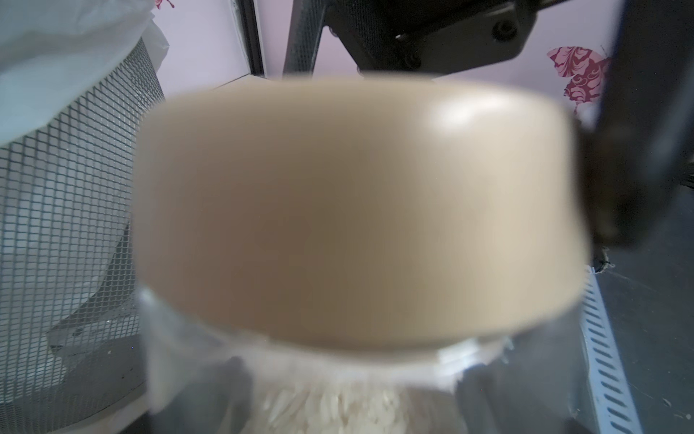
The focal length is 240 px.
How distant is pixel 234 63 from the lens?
73.6cm

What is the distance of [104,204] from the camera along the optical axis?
13.9cm

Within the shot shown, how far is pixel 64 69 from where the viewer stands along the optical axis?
10.1 cm

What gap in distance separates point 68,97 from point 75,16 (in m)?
0.031

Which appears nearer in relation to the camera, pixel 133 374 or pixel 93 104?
pixel 93 104

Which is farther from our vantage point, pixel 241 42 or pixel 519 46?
pixel 241 42

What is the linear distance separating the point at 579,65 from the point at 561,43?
63mm

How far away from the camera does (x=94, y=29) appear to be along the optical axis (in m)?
0.108

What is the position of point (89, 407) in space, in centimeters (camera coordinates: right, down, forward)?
(-21.0, 15.1, 19.4)

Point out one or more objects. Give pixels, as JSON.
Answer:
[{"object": "moldy rice", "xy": [338, 409]}]

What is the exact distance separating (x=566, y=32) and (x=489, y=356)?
701 millimetres

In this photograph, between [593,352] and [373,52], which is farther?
[593,352]

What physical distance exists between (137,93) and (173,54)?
1.979 feet

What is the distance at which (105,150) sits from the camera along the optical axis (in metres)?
0.130

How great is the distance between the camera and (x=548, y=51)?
1.700ft

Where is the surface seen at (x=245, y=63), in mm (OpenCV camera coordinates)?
(-332, -434, 772)

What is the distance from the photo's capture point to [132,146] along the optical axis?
0.147 metres

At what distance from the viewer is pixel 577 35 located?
0.489 metres
